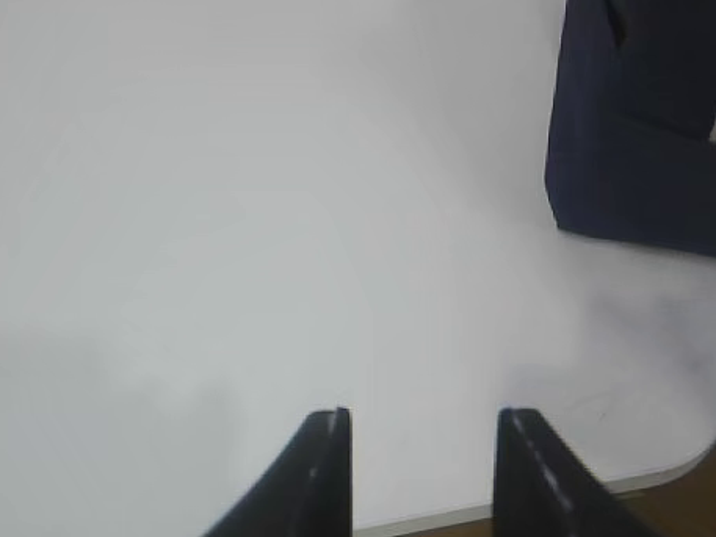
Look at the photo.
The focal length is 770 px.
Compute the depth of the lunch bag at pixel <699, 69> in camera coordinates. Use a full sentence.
The estimated depth of the lunch bag at pixel <699, 69> from the camera is 30.0 centimeters.
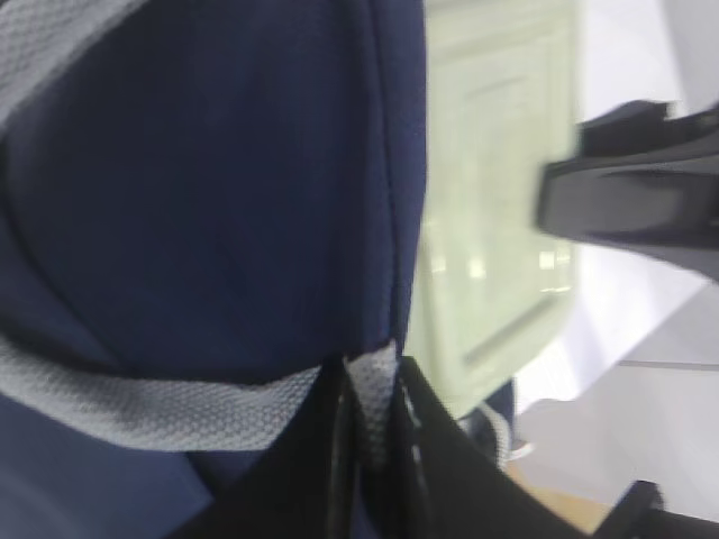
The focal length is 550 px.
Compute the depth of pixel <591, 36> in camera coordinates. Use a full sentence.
The estimated depth of pixel <591, 36> from the camera is 56.2 centimeters.
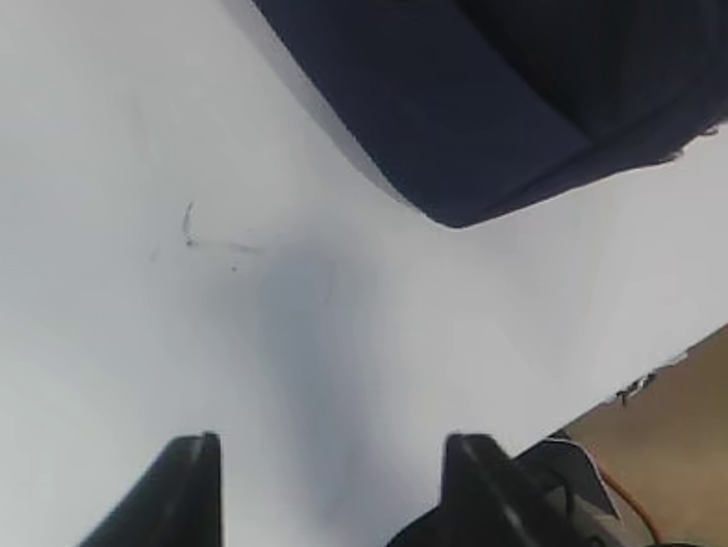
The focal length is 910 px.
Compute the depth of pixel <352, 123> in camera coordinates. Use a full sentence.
The estimated depth of pixel <352, 123> from the camera is 35.0 centimeters.
